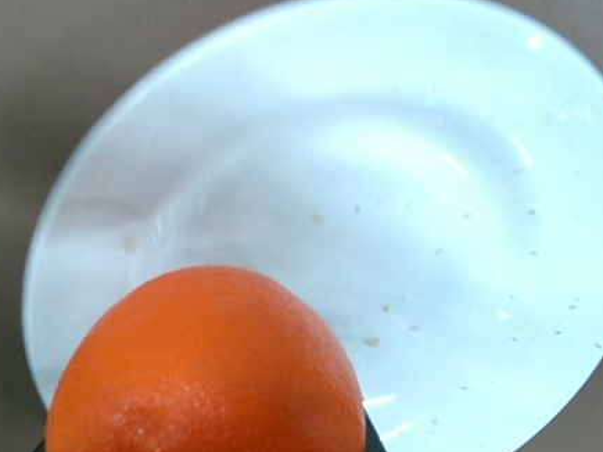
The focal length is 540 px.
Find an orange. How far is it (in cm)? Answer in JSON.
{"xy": [205, 419], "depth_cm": 10.4}
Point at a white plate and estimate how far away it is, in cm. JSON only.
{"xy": [408, 153], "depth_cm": 19.2}
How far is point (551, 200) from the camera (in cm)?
19.6
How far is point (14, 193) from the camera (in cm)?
18.7
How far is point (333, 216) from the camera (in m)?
0.20
